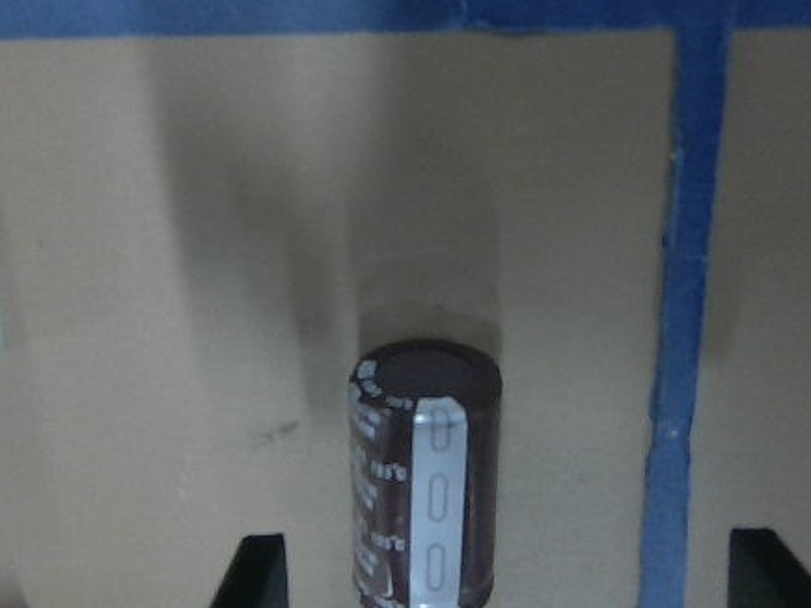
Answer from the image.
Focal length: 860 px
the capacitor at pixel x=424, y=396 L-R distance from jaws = 0.6 in to the left
